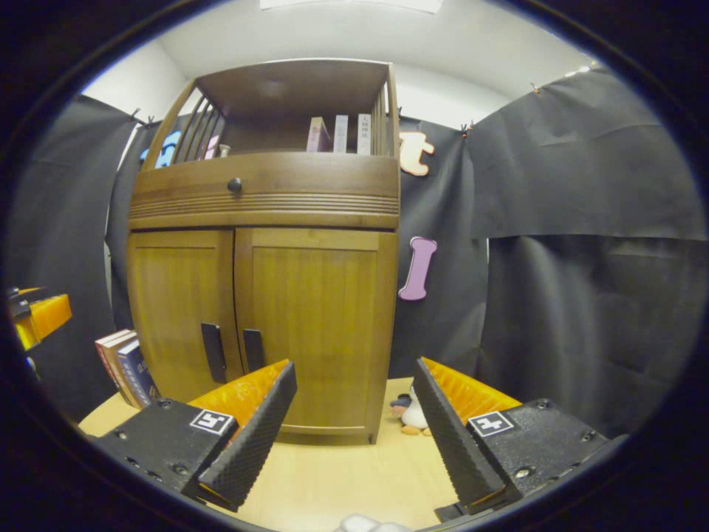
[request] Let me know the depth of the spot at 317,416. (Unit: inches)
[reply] Around 16 in.
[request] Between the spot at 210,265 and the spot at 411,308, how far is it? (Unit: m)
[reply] I'd say 0.85 m.
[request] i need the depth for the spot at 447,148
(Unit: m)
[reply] Depth: 1.04 m.
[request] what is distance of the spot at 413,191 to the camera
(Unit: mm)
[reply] 1012 mm, roughly.
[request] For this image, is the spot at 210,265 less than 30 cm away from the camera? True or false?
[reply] false
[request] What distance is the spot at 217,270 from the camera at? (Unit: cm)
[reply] 37 cm from the camera.
